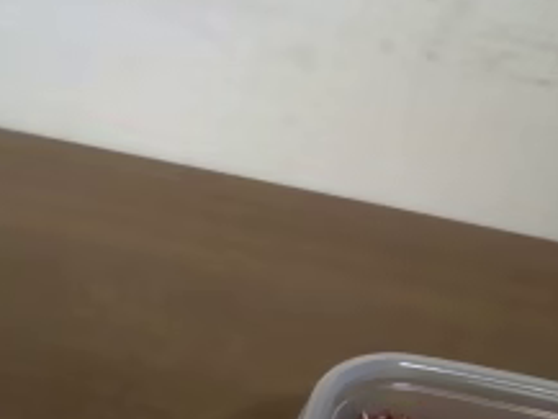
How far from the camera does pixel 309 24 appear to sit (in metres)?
0.591

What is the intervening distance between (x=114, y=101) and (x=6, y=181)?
4.17 inches

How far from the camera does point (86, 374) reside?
39.6 cm

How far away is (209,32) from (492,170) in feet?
0.740

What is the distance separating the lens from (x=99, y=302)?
1.496ft

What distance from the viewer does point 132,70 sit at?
62.8 cm

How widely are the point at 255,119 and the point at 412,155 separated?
11.8cm

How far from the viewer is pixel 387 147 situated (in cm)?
61.4

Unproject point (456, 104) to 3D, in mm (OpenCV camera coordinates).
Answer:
(127, -74, 593)

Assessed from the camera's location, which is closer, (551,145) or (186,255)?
(186,255)

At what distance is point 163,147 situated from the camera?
647 mm

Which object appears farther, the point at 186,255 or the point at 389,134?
the point at 389,134

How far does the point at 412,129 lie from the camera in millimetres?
605

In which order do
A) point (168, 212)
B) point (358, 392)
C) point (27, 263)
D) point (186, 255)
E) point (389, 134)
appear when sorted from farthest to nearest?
1. point (389, 134)
2. point (168, 212)
3. point (186, 255)
4. point (27, 263)
5. point (358, 392)

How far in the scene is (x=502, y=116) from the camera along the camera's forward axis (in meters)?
0.590

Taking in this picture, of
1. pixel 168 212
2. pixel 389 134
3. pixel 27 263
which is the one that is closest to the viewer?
pixel 27 263

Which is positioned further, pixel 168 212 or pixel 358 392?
pixel 168 212

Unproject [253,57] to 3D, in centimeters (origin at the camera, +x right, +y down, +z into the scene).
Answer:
(-1.7, -10.6, 60.8)

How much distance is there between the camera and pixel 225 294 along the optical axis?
0.483 meters

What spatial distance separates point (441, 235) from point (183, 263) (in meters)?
0.195

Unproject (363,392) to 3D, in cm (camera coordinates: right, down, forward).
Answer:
(3.1, 6.7, 29.8)

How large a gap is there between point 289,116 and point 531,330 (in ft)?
0.779

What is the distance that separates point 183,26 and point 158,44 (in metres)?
0.024
